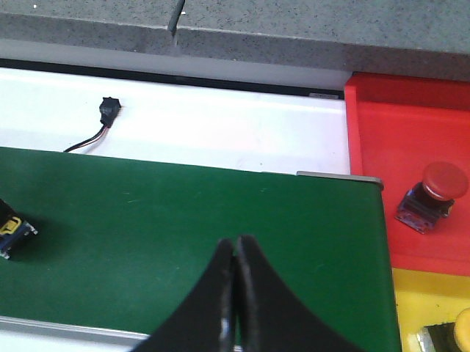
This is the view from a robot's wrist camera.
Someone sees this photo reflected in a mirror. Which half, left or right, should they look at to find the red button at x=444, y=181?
left

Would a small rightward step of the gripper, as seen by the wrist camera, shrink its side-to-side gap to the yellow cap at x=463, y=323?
yes

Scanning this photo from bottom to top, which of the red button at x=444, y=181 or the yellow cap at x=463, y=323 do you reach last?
the red button

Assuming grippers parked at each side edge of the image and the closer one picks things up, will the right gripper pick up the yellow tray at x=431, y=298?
yes

